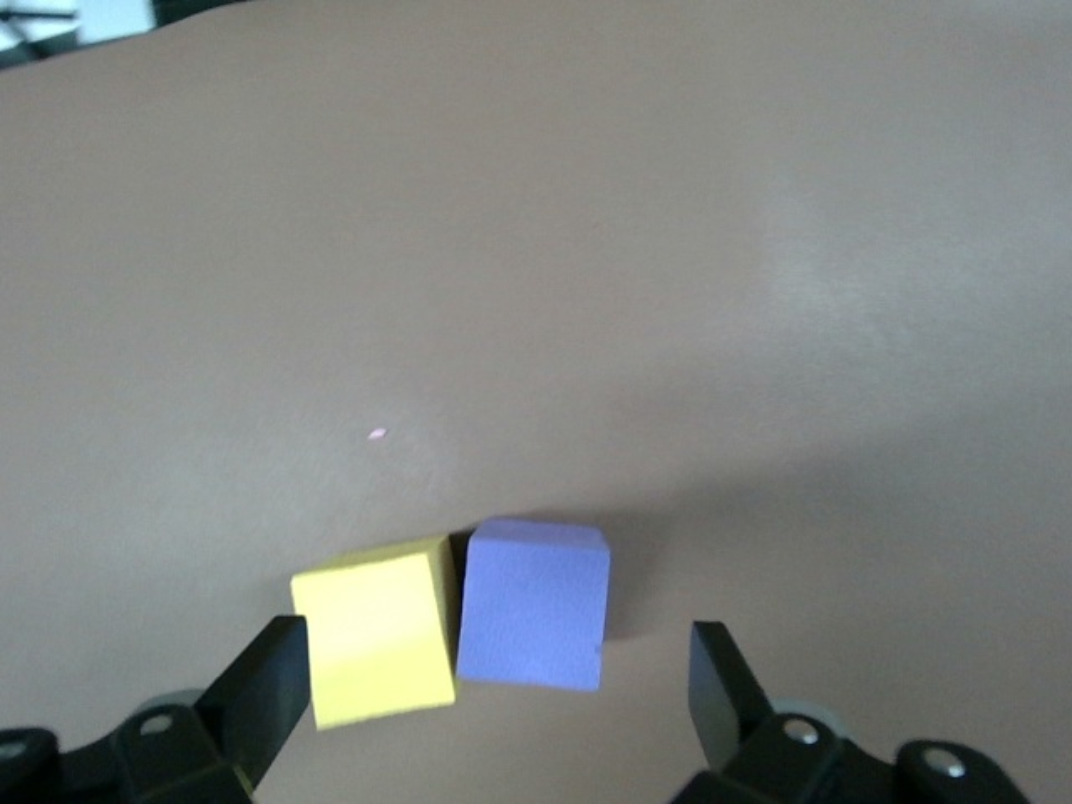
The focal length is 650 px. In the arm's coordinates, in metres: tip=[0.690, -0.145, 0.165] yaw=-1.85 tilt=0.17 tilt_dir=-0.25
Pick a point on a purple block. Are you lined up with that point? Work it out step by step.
Purple block: pixel (538, 577)
Going straight down, the gripper lands at: (518, 578)
Error right in the picture ≈ 0.008 m
Error up in the picture ≈ 0.000 m
Picture right, in the arm's axes = (cos(yaw), sin(yaw)) = (cos(-1.85), sin(-1.85)) = (-0.276, -0.961)
Picture up, in the arm's axes = (-sin(yaw), cos(yaw)) = (0.961, -0.276)
Move = error right × picture right + error up × picture up = 0.008 × (-0.276, -0.961) + 0.000 × (0.961, -0.276) = (-0.002, -0.008) m
New position = tip + move = (0.690, -0.145) + (-0.002, -0.008) = (0.688, -0.153) m
Distance to move = √((-0.002)² + (-0.008)²) = 0.008 m
Lined up (within 0.02 m)? 0.008 < 0.02, so yes
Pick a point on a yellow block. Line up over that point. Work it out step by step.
Yellow block: pixel (377, 607)
Going straight down, the gripper lands at: (518, 578)
Error right in the picture ≈ -0.059 m
Error up in the picture ≈ -0.012 m
Picture right, in the arm's axes = (cos(yaw), sin(yaw)) = (cos(-1.85), sin(-1.85)) = (-0.276, -0.961)
Picture up, in the arm's axes = (-sin(yaw), cos(yaw)) = (0.961, -0.276)
Move = error right × picture right + error up × picture up = -0.059 × (-0.276, -0.961) + (-0.012) × (0.961, -0.276) = (0.005, 0.060) m
New position = tip + move = (0.690, -0.145) + (0.005, 0.060) = (0.695, -0.085) m
Distance to move = √(0.005² + 0.060²) = 0.060 m
Already lined up (within 0.02 m)? 0.060 ≥ 0.02, so no
